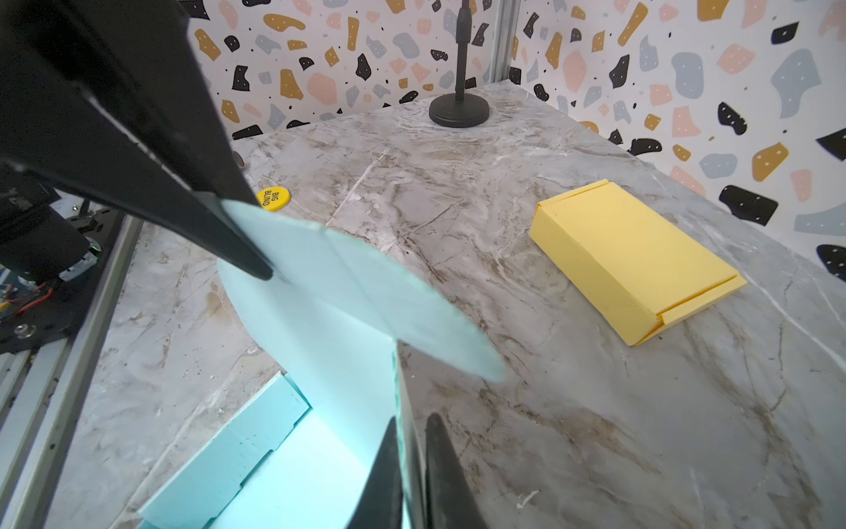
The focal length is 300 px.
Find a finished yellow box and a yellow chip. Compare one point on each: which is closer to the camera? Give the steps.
Finished yellow box: at (641, 270), depth: about 26.3 cm
Yellow chip: at (274, 197), depth: about 41.7 cm
Compare the depths: 26.3 < 41.7
Closer to the camera: finished yellow box
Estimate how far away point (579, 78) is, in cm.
53.9
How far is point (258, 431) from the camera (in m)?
0.21
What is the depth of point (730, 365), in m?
0.25
